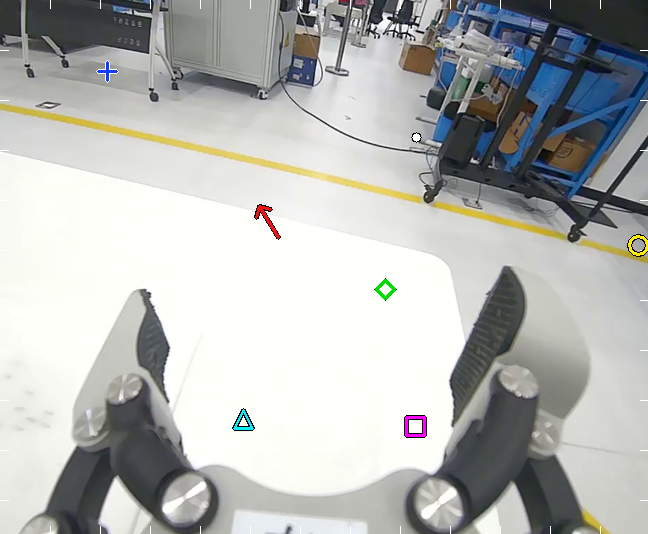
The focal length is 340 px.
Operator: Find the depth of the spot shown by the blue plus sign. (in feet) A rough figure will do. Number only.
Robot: 10
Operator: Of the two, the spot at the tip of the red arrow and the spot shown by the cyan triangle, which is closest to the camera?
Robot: spot shown by the cyan triangle
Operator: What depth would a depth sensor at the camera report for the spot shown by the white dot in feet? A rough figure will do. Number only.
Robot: 10
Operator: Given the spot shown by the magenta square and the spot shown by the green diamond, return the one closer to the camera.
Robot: spot shown by the magenta square
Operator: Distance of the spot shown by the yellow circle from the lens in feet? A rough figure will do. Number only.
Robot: 7
